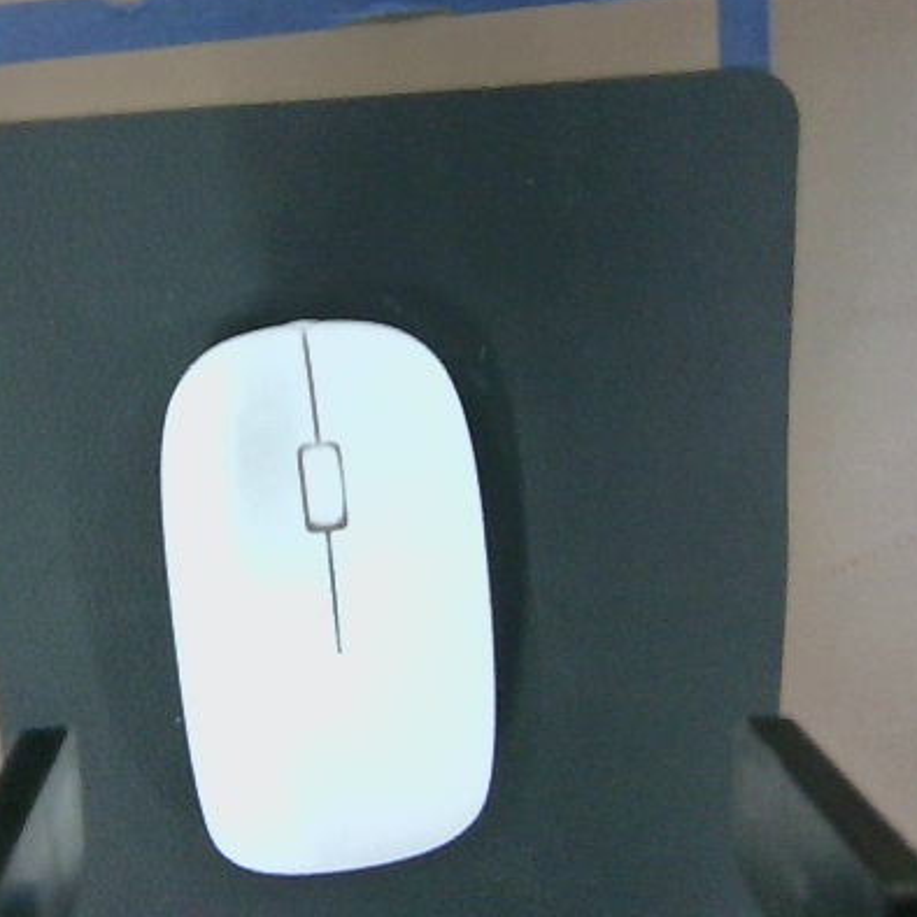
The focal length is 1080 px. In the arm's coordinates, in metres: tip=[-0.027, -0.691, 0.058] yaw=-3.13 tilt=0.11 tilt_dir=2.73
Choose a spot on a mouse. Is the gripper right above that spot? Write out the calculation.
Mouse: pixel (327, 569)
Spot straight below the gripper: (363, 644)
Error right in the image ≈ -0.007 m
Error up in the image ≈ 0.015 m
Image right, in the arm's axes = (cos(yaw), sin(yaw)) = (cos(-3.13), sin(-3.13)) = (-1.000, -0.012)
Image up, in the arm's axes = (-sin(yaw), cos(yaw)) = (0.012, -1.000)
Move = error right × image right + error up × image up = -0.007 × (-1.000, -0.012) + 0.015 × (0.012, -1.000) = (0.007, -0.015) m
Target = tip + move = (-0.027, -0.691) + (0.007, -0.015) = (-0.020, -0.706) m
Distance to move = √(0.007² + (-0.015)²) = 0.017 m
Lined up (within 0.02 m)? 0.017 < 0.02, so yes
